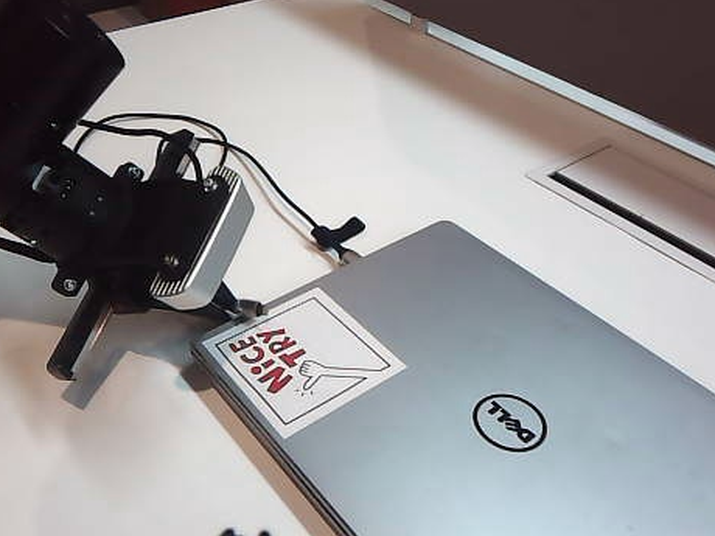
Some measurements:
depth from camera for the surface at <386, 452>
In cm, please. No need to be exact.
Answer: 38 centimetres.
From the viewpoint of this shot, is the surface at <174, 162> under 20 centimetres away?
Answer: Nope.
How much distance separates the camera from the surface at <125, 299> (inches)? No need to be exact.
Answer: The surface at <125, 299> sits about 15 inches away.
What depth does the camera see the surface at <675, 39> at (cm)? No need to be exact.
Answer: It's 64 centimetres away.
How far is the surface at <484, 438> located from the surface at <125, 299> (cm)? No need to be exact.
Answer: 21 centimetres or so.
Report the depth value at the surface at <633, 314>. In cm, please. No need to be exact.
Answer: About 51 centimetres from the camera.
